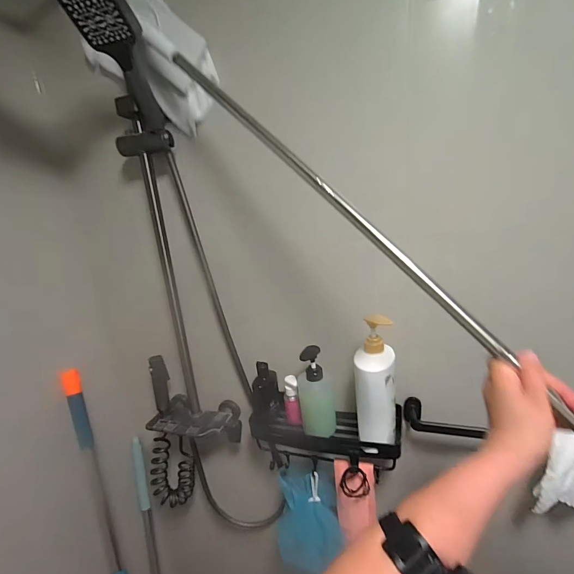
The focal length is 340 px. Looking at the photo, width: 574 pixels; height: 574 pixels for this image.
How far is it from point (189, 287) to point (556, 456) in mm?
781

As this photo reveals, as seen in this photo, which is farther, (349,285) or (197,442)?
(197,442)

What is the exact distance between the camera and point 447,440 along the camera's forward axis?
2.194 feet

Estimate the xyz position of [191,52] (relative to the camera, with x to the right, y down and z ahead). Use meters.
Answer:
(-0.170, -0.417, 0.644)

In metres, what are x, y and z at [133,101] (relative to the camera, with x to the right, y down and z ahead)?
(-0.276, -0.331, 0.646)

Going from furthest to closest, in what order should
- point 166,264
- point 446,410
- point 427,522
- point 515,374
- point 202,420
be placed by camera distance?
point 202,420 → point 166,264 → point 446,410 → point 515,374 → point 427,522

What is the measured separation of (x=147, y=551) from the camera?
97.5 cm

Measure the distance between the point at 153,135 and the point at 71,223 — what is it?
0.354 metres

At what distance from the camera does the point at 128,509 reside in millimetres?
953

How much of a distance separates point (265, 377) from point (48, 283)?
1.860 feet

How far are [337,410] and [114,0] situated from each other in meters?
0.781

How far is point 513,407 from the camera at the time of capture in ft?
1.099

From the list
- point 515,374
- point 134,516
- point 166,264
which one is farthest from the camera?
point 134,516

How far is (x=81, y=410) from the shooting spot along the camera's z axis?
822mm

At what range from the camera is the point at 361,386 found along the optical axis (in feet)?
1.990

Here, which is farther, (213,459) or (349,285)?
(213,459)

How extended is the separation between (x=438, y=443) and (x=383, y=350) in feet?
0.896

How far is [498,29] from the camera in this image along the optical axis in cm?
53.1

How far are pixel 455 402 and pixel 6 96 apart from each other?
121.9 cm

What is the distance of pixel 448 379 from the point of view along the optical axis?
26.44 inches

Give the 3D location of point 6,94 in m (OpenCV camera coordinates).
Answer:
(-0.653, -0.445, 0.846)

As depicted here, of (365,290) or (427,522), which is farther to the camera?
(365,290)

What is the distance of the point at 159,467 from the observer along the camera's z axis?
909mm
